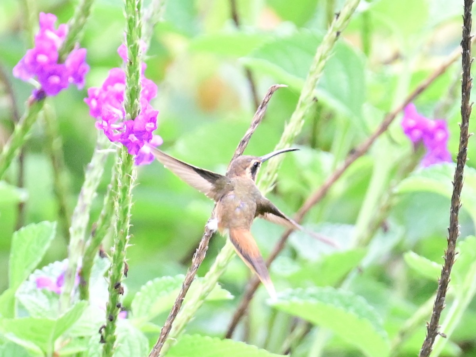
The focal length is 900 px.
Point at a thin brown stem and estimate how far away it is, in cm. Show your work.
Position in the image: (332, 182)
Opposite edges: (227, 337), (458, 49)
Apparent span = √((458 − 227)² + (337 − 49)²) = 369 px
True span ≈ 23.4 cm
Distance = focal length × true span ÷ apparent span = 900 × 23.4 ÷ 369 = 57.1 cm
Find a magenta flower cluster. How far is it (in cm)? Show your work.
Position in the image: (116, 113)
Opposite edges: (117, 49), (146, 163)
Apparent span = √((146 − 117)² + (163 − 49)²) = 118 px
True span ≈ 5.3 cm
Distance = focal length × true span ÷ apparent span = 900 × 5.3 ÷ 118 = 40.4 cm
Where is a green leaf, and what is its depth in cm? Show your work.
Position in the image: (299, 64)
Opposite edges: (260, 47), (364, 90)
Apparent span = √((364 − 260)² + (90 − 47)²) = 113 px
True span ≈ 8.2 cm
Distance = focal length × true span ÷ apparent span = 900 × 8.2 ÷ 113 = 65.3 cm
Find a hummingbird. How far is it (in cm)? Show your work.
Position in the image: (236, 204)
Opposite edges: (149, 145), (275, 297)
Apparent span = √((275 − 149)² + (297 − 145)²) = 197 px
True span ≈ 9.7 cm
Distance = focal length × true span ÷ apparent span = 900 × 9.7 ÷ 197 = 44.3 cm
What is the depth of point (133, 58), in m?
0.362
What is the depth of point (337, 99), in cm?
65.3
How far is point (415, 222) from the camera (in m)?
0.740
